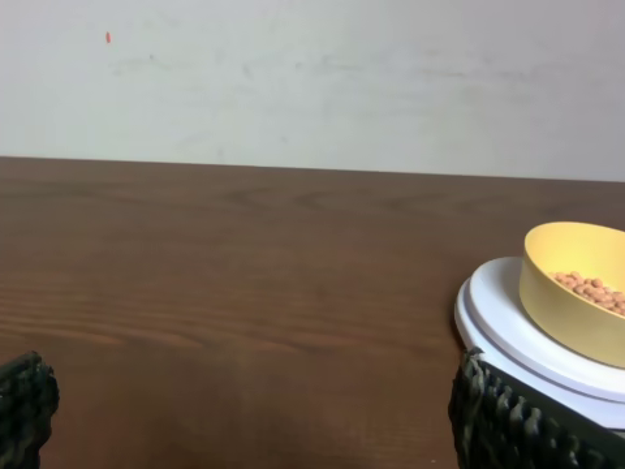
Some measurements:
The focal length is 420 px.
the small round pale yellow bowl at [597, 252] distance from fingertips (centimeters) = 35.2
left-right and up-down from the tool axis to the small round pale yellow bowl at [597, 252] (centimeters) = right 26.4 / down 8.3
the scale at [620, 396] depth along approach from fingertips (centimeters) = 11.8
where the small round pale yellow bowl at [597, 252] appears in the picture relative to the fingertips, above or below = above
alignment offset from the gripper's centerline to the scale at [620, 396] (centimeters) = right 22.4 / down 13.2
